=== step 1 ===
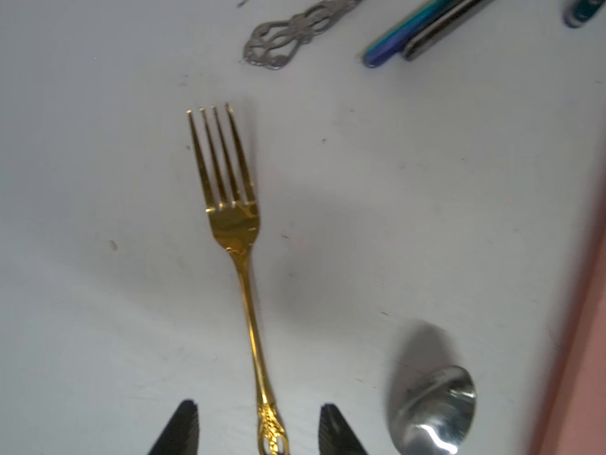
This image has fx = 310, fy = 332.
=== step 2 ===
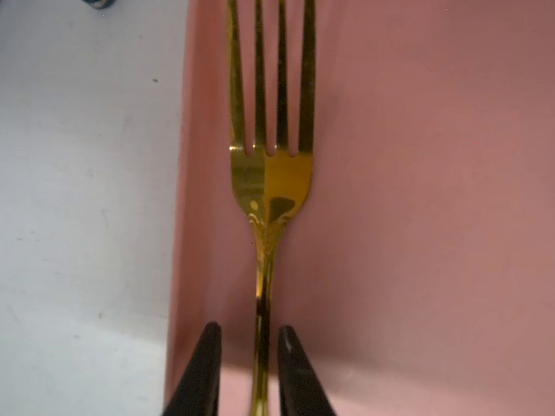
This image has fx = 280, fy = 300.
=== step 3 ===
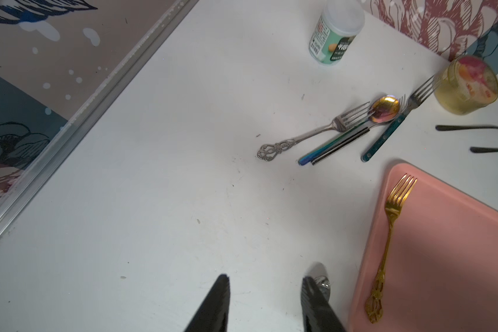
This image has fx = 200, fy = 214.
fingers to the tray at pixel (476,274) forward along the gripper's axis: 14.4 cm
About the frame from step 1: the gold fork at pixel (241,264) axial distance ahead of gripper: 7.9 cm
